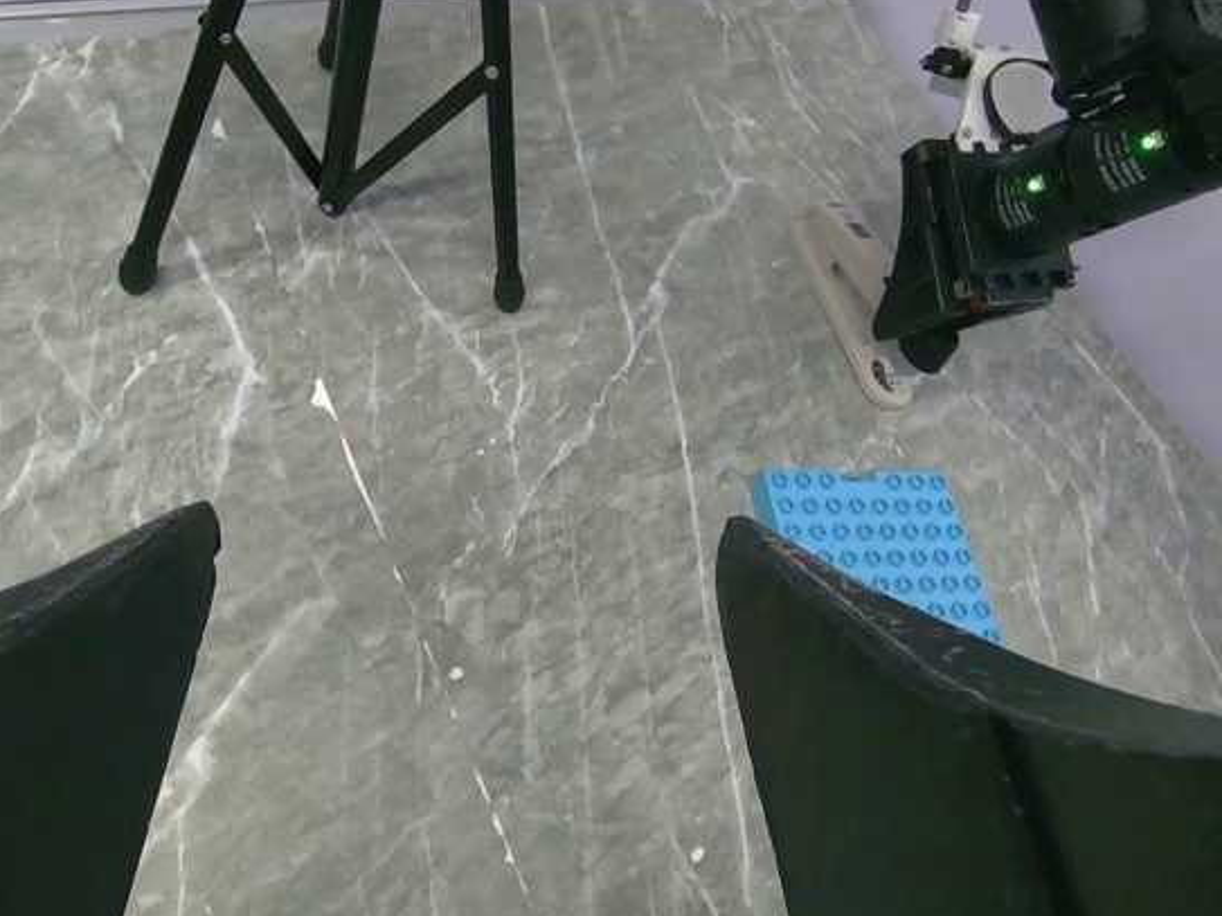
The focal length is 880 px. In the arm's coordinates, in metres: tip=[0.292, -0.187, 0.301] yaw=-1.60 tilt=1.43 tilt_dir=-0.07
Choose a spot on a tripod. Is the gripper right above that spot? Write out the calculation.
Tripod: pixel (349, 95)
Going straight down, the gripper lands at: (308, 791)
Error right in the picture ≈ -0.029 m (measured in the arm's xy plane; from this camera angle, the point appears right of the landing spot)
Error up in the picture ≈ 0.316 m
Picture right, in the arm's axes = (cos(yaw), sin(yaw)) = (cos(-1.60), sin(-1.60)) = (-0.029, -1.000)
Picture up, in the arm's axes = (-sin(yaw), cos(yaw)) = (1.000, -0.029)
Move = error right × picture right + error up × picture up = -0.029 × (-0.029, -1.000) + 0.316 × (1.000, -0.029) = (0.317, 0.020) m
Goal = tip + move = (0.292, -0.187) + (0.317, 0.020) = (0.609, -0.167) m
Length of the move = √(0.317² + 0.020²) = 0.318 m
Lined up (within 0.02 m)? 0.318 ≥ 0.02, so no
